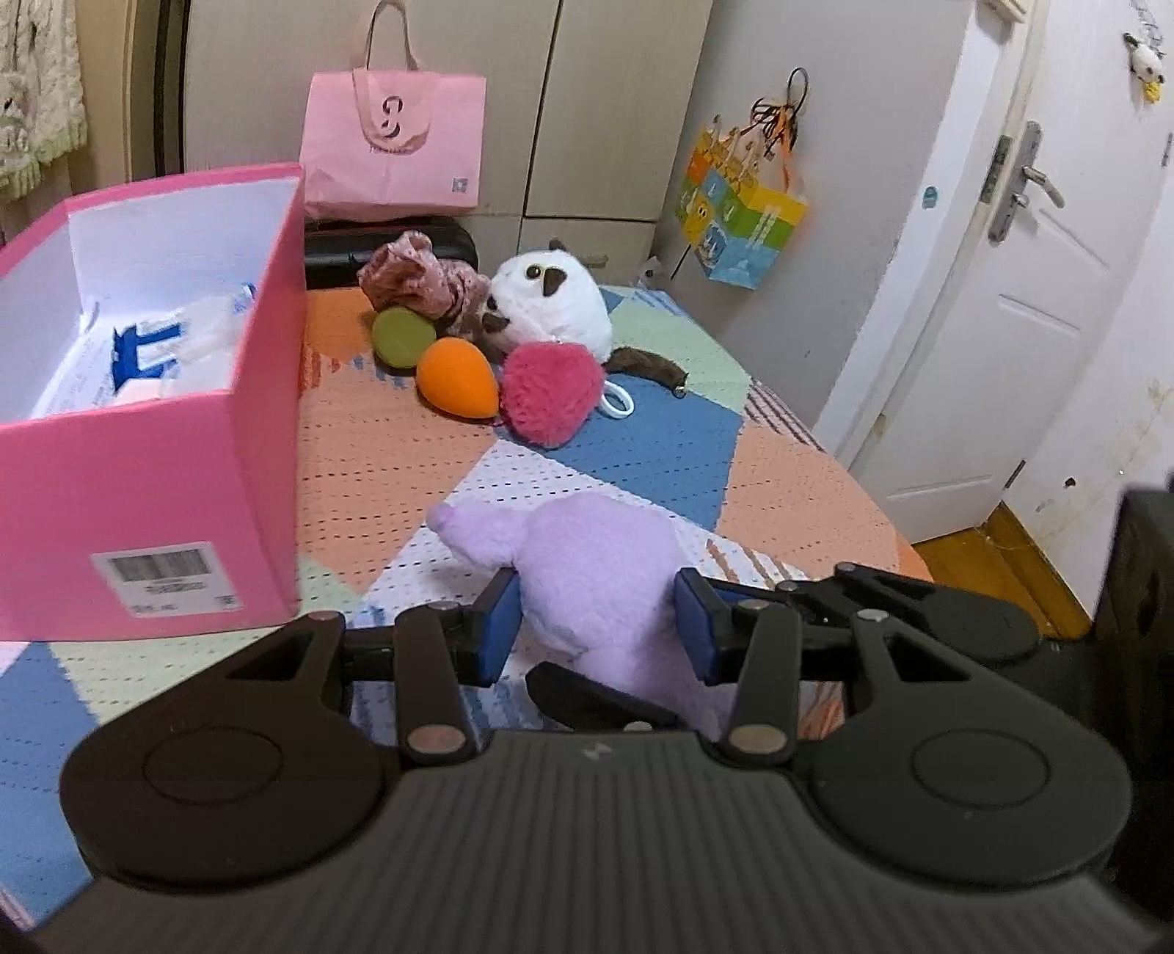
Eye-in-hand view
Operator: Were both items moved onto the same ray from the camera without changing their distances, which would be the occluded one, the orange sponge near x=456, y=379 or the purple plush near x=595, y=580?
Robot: The orange sponge
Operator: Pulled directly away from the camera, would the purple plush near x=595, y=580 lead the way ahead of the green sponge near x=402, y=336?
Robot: No
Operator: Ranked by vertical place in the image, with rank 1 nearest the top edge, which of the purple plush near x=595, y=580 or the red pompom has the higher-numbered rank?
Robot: The purple plush
